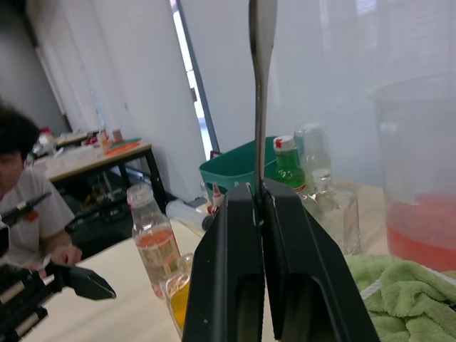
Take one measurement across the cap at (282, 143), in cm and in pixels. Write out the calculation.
Real span ≈ 3.8 cm
Opposite edges: (274, 145), (294, 141)
Apparent span = √((294 − 274)² + (145 − 141)²) = 20 px
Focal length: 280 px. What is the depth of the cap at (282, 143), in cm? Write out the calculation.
Distance from the camera = focal length × real span ÷ apparent span = 280 × 3.8 ÷ 20 = 53.2 cm
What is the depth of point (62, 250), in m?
0.890
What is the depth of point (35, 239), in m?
0.999
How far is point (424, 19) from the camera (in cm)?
58.3
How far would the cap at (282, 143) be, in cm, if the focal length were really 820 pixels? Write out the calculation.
Distance from the camera = focal length × real span ÷ apparent span = 820 × 3.8 ÷ 20 = 155.8 cm
